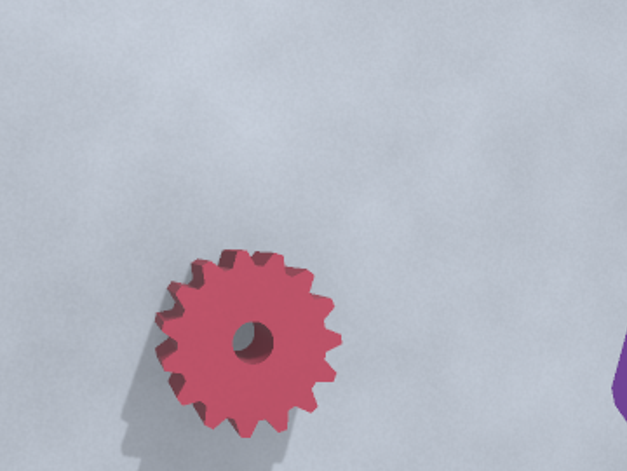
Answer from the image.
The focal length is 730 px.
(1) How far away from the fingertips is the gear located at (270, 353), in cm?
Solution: That's about 1.8cm.
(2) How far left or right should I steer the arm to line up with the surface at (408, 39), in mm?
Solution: 33mm right, approximately.
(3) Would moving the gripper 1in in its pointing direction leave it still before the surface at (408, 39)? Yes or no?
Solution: Yes.
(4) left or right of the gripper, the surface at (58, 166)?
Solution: Left, I think.
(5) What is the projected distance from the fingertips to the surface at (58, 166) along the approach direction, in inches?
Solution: The surface at (58, 166): 1.5in.
